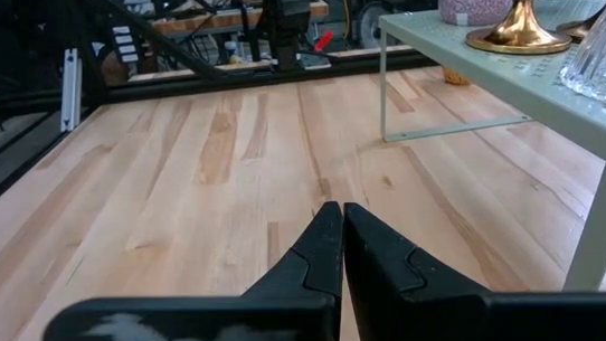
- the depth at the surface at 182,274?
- 300 millimetres
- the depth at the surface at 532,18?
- 233 millimetres
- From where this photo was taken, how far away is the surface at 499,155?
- 400 millimetres
